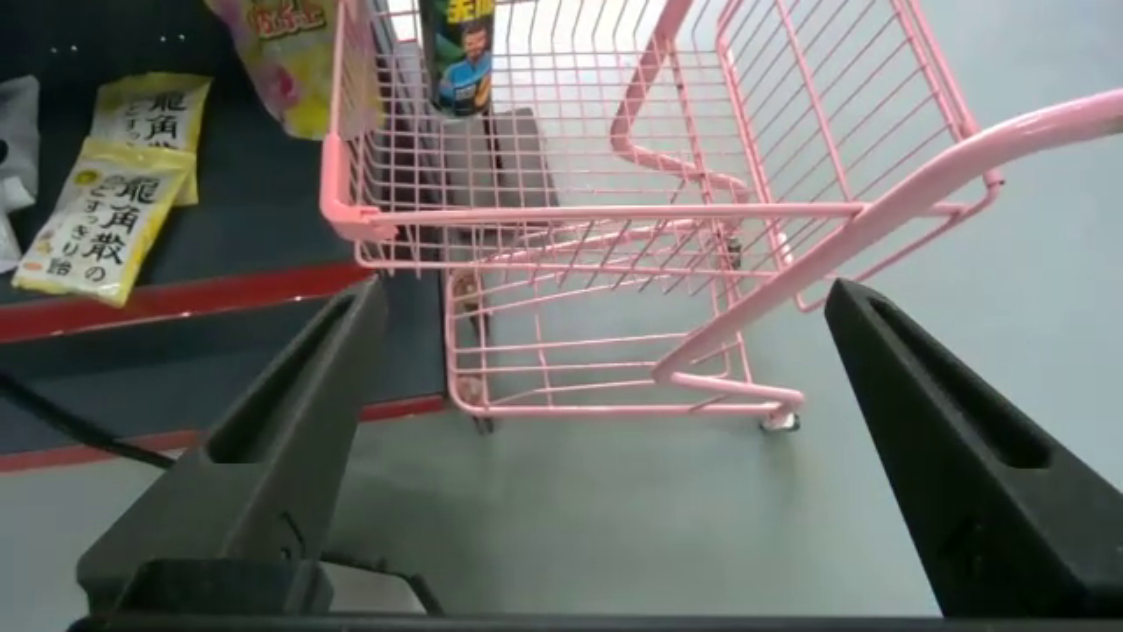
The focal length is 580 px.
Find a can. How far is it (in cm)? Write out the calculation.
Pixel: (458, 86)
Edges: (425, 58), (492, 58)
Apparent size = 492 - 425 = 67 px
Actual size ≈ 6.2 cm
Distance from the camera = focal length * actual size / apparent size = 580 * 6.2 / 67 = 53.7 cm
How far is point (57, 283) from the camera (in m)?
0.600
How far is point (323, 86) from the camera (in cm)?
63.8
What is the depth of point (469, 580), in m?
1.028
